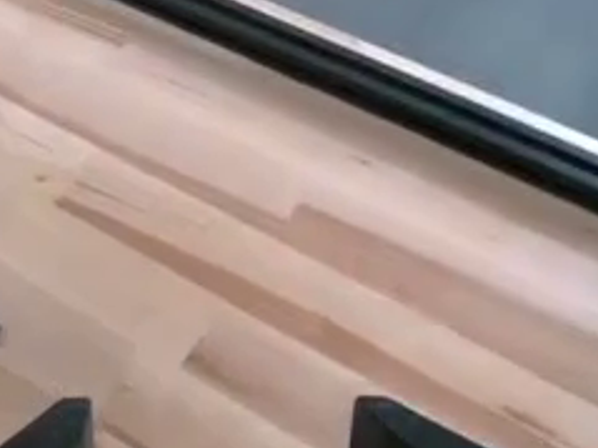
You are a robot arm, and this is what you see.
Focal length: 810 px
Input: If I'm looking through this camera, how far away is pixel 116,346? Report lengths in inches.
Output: 16.0 inches
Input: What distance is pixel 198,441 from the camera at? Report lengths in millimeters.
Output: 386 millimeters
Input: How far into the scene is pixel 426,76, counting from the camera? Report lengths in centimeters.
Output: 49.3 centimeters
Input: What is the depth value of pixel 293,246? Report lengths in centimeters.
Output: 44.1 centimeters
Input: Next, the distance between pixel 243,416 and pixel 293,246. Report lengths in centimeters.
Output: 9.7 centimeters
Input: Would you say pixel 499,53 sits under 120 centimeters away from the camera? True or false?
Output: false
